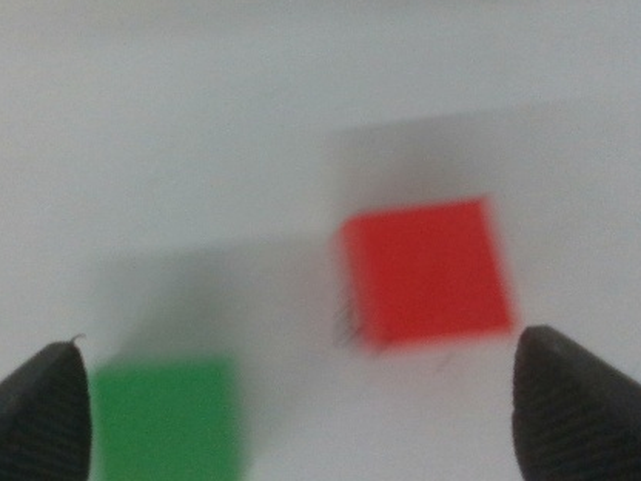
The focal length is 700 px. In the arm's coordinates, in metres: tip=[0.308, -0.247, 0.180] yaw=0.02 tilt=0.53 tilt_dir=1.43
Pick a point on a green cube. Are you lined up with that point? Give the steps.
Green cube: at (165, 420)
Spot straight below the gripper: (260, 346)
Gap right in the picture ≈ -0.034 m
Gap up in the picture ≈ -0.022 m
Picture right, in the arm's axes = (cos(yaw), sin(yaw)) = (cos(0.02), sin(0.02)) = (1.000, 0.020)
Picture up, in the arm's axes = (-sin(yaw), cos(yaw)) = (-0.020, 1.000)
Move = gap right × picture right + gap up × picture up = -0.034 × (1.000, 0.020) + (-0.022) × (-0.020, 1.000) = (-0.034, -0.023) m
New position = tip + move = (0.308, -0.247) + (-0.034, -0.023) = (0.274, -0.270) m
Distance to move = √((-0.034)² + (-0.023)²) = 0.041 m
Lined up (within 0.02 m)? 0.041 ≥ 0.02, so no
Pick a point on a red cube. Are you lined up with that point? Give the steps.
Red cube: at (426, 267)
Spot straight below the gripper: (260, 346)
Gap right in the picture ≈ 0.057 m
Gap up in the picture ≈ 0.028 m
Picture right, in the arm's axes = (cos(yaw), sin(yaw)) = (cos(0.02), sin(0.02)) = (1.000, 0.020)
Picture up, in the arm's axes = (-sin(yaw), cos(yaw)) = (-0.020, 1.000)
Move = gap right × picture right + gap up × picture up = 0.057 × (1.000, 0.020) + 0.028 × (-0.020, 1.000) = (0.056, 0.029) m
New position = tip + move = (0.308, -0.247) + (0.056, 0.029) = (0.364, -0.218) m
Distance to move = √(0.056² + 0.029²) = 0.063 m
Lined up (within 0.02 m)? 0.063 ≥ 0.02, so no
